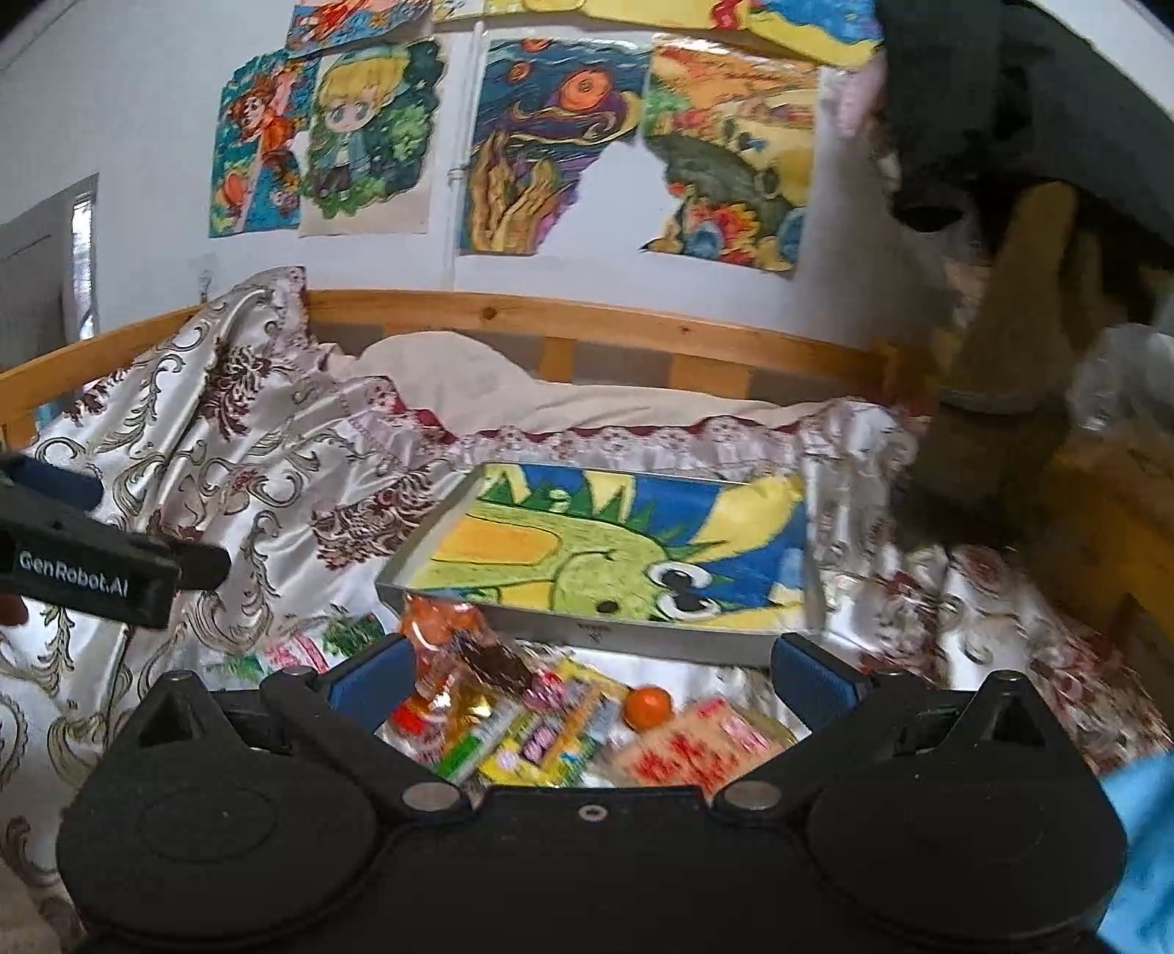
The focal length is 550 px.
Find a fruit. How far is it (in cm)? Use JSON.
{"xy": [649, 707], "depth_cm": 34.2}
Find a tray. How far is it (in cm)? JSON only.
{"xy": [588, 632], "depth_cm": 38.9}
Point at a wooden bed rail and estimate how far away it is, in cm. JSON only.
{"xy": [588, 322], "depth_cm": 75.9}
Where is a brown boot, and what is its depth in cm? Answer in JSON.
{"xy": [1013, 351], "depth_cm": 33.2}
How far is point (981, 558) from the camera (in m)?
0.379
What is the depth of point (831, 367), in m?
0.741
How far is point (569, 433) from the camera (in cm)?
69.9
